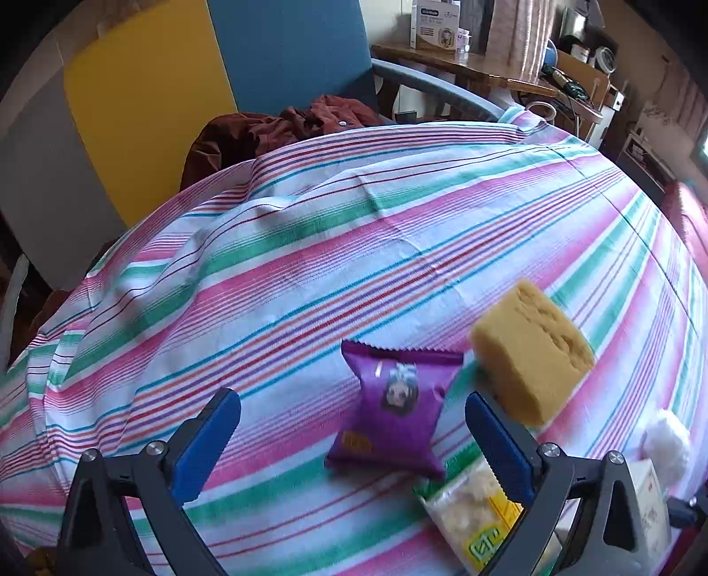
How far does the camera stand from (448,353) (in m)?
0.115

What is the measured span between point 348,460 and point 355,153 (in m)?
0.225

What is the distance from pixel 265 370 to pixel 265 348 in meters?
0.013

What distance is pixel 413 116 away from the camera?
1026 mm

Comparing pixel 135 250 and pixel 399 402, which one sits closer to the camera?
pixel 399 402

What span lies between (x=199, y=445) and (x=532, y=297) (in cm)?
16.9

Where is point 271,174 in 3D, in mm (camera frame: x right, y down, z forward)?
(-63, -104, 186)

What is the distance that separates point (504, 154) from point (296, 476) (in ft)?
1.177

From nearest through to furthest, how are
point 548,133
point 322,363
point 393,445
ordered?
1. point 393,445
2. point 322,363
3. point 548,133

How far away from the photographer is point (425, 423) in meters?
0.100

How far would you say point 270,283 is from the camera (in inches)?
6.34

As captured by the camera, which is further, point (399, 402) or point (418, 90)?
point (418, 90)

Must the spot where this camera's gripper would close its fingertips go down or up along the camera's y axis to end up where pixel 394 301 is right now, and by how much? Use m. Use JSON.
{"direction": "up", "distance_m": 0.039}

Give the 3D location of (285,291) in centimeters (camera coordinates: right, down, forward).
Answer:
(-4.0, -1.1, 16.1)

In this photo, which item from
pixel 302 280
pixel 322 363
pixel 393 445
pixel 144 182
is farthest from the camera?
pixel 144 182

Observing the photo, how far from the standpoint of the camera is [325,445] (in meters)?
0.123

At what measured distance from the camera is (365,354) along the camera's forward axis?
4.78 inches

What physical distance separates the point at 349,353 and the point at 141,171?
2.202ft

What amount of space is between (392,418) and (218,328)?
0.108 metres

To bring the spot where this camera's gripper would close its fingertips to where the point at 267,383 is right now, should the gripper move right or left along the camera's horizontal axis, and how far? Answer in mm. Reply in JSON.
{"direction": "left", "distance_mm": 45}

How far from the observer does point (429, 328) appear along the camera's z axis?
150 mm

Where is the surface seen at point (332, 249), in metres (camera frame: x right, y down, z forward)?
(-0.013, -0.039, 0.175)

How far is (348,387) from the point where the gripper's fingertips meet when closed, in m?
0.008

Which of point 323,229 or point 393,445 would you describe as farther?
point 323,229

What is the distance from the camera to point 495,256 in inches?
6.87

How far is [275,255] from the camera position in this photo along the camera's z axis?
6.53 inches

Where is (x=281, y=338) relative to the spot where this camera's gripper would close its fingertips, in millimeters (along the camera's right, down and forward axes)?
(-39, -19, 18)
